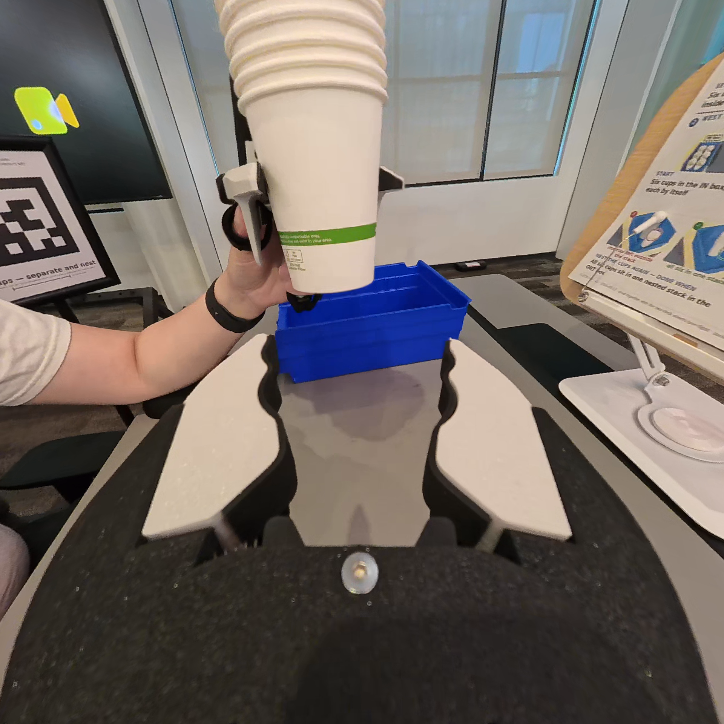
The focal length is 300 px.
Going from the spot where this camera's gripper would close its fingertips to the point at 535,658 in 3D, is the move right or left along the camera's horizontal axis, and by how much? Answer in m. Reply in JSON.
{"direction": "right", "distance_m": 0.024}

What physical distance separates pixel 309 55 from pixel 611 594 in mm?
213

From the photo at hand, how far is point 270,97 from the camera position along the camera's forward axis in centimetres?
15.4

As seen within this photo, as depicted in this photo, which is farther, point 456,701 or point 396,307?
point 396,307

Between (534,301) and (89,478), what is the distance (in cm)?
91.4

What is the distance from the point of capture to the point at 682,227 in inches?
10.75

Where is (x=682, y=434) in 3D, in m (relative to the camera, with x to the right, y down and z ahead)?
(0.348, 0.079, 0.330)

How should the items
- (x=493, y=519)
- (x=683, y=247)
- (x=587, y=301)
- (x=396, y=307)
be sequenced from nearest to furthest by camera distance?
(x=493, y=519), (x=683, y=247), (x=587, y=301), (x=396, y=307)

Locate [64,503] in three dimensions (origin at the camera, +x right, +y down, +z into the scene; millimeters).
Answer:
(-1102, 523, 1125)

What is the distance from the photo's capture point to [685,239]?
0.269 m

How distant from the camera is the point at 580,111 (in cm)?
253.9

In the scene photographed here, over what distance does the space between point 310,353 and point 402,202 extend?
270.2cm

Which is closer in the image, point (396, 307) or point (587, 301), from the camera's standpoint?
point (587, 301)

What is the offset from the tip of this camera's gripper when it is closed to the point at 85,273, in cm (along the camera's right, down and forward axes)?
(-66.6, -20.4, 59.0)

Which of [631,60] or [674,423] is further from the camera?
[631,60]

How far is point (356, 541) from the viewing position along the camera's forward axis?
0.897ft

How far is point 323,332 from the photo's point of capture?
0.414 metres

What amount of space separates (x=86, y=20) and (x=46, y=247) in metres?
1.032

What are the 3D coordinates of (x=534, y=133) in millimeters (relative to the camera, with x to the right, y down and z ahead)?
(1492, -1979, 2633)

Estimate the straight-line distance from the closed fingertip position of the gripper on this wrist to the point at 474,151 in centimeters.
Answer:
323.7

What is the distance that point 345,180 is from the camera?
0.174 m

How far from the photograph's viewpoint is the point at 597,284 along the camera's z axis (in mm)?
331

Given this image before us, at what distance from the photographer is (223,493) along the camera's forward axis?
0.209 ft

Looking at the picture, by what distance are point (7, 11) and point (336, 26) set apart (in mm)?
1769

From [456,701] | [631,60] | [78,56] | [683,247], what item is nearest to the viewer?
[456,701]

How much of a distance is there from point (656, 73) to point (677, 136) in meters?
3.259

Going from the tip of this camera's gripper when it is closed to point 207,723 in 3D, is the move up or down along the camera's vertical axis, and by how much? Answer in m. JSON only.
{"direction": "down", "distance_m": 0.052}
